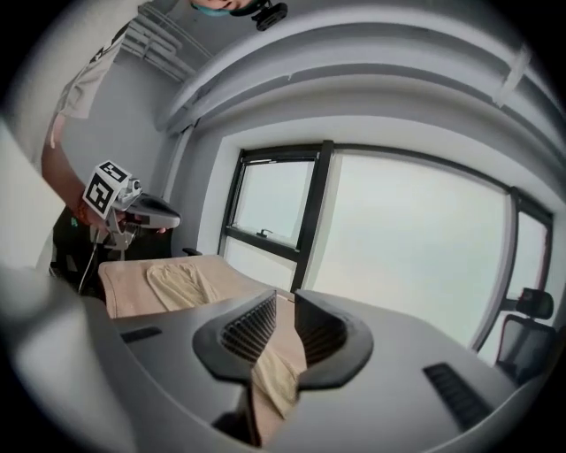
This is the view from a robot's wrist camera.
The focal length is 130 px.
**What's the distance to the spot at pixel 217,285 from the camera position? Give it in mm. Digits only.**
598

**What's the distance to the spot at pixel 281,169 from the camera position? Give it in mm. Digits only.**
1168

**What's the distance to the spot at pixel 230,157 from the camera position? Give it in mm. Digits only.**
1246

**What's the distance to the spot at pixel 195,151 from the camera position? Give it in mm. Digits only.**
1406

**What's the distance to the spot at pixel 302,229 from the camera position? Give it in mm. Digits only.**
939

